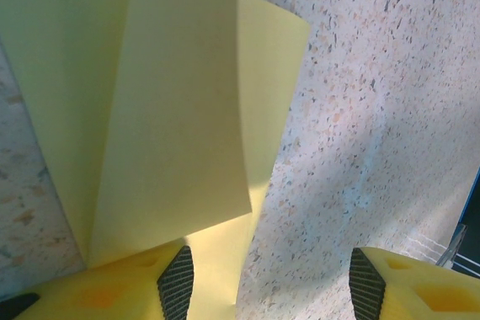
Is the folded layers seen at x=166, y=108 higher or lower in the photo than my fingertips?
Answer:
higher
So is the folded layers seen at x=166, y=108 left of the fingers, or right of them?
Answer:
left
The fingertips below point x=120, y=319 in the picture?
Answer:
no
